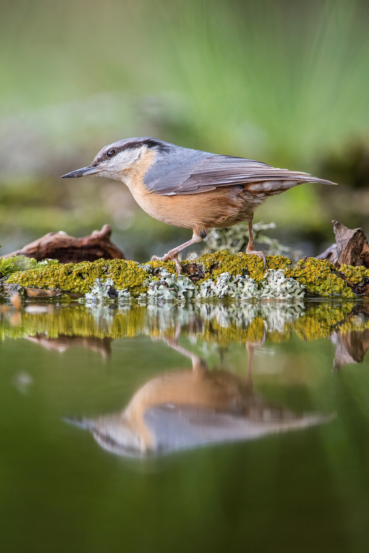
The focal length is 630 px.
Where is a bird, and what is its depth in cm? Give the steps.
Location: (192, 185)
Opposite edges: (66, 174), (333, 183)
Apparent span = sqrt((333 - 66)^2 + (183 - 174)^2) = 267 px
Actual span: about 13.2 cm
Distance from the camera = focal length * actual span / apparent span = 630 * 13.2 / 267 = 31.1 cm
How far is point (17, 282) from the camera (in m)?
0.297
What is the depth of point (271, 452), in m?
0.151
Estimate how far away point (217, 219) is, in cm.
30.9
